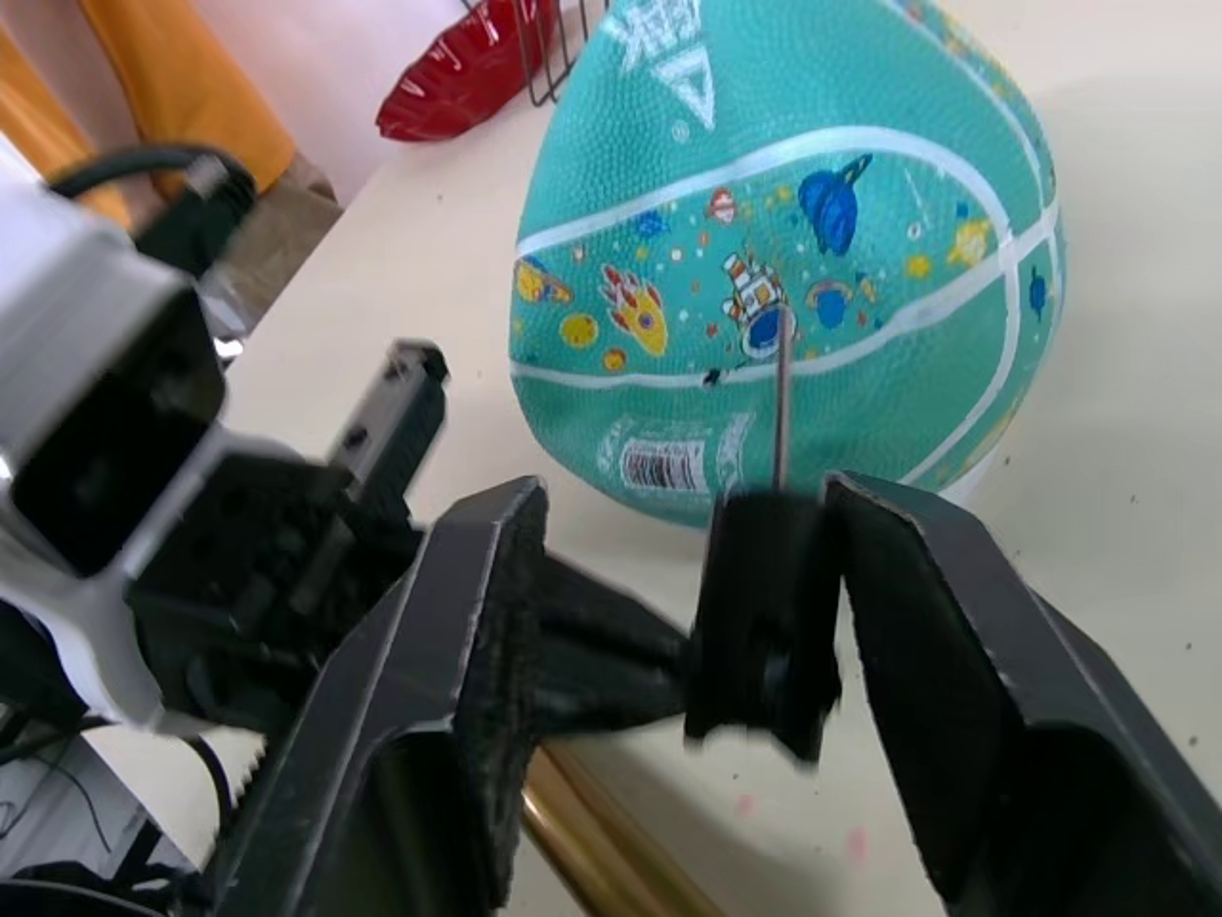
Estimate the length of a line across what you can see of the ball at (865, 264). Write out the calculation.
Physical size ~ 16.7 cm
Edge pixels: (514, 264), (1064, 264)
Size in the image = 1064 - 514 = 550 px
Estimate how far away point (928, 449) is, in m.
0.184
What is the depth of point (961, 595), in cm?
6.6
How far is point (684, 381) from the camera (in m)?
0.233
